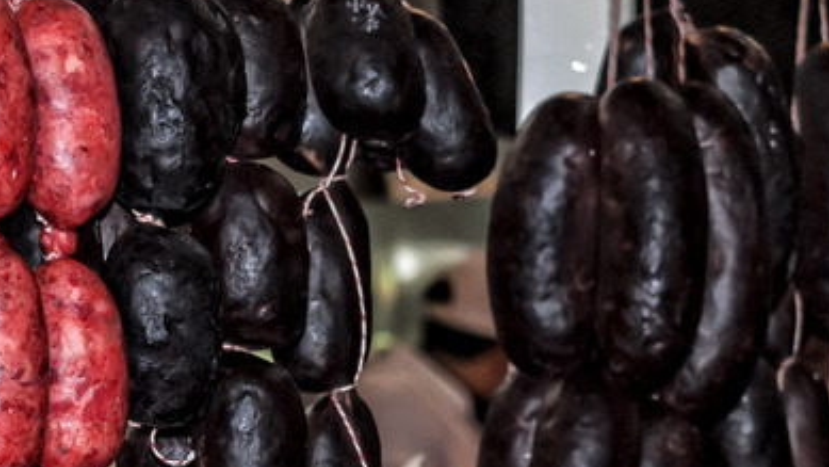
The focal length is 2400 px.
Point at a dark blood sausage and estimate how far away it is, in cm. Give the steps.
Pixel: (725, 263)
Edge pixels: (717, 416), (721, 92)
Apparent span = sqrt((721 - 717)^2 + (416 - 92)^2) = 324 px
Physical span: about 14.8 cm
Distance from the camera = focal length * physical span / apparent span = 2400 * 14.8 / 324 = 109.6 cm
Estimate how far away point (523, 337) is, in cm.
108.2
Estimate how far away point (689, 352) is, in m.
1.078
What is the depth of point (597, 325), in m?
1.080
